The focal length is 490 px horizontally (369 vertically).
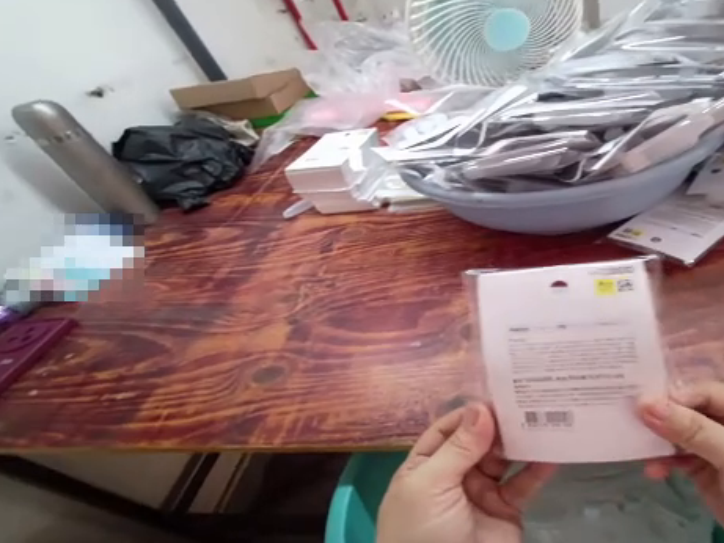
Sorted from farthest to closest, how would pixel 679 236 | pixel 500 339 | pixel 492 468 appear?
1. pixel 679 236
2. pixel 492 468
3. pixel 500 339

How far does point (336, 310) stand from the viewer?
1.692ft

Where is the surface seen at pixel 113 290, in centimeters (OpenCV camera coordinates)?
(-31.3, 3.2, 72.7)

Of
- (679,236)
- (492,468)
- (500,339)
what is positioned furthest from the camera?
(679,236)

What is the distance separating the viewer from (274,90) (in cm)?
97.0

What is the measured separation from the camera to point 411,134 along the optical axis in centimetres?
53.2

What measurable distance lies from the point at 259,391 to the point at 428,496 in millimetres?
251

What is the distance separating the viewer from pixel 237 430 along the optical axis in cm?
42.4

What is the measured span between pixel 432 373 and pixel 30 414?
398 millimetres

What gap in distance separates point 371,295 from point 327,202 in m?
0.253

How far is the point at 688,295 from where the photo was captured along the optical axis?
0.363 m

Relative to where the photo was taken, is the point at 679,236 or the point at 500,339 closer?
the point at 500,339

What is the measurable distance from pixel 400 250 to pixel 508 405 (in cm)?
35.0

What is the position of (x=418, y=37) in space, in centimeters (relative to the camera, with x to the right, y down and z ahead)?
(6.8, -37.2, 58.3)

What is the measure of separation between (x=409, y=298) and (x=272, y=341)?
14.3 cm

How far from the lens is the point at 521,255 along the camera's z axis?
1.590 feet

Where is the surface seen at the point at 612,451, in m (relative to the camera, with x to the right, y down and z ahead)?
(0.124, 0.119, 0.226)

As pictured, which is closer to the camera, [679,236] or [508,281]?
[508,281]

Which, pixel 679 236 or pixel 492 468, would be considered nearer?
pixel 492 468

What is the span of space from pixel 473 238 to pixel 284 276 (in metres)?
0.229

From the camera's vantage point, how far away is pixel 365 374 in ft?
1.381

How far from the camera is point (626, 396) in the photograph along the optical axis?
218 millimetres

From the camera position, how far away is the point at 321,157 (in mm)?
690
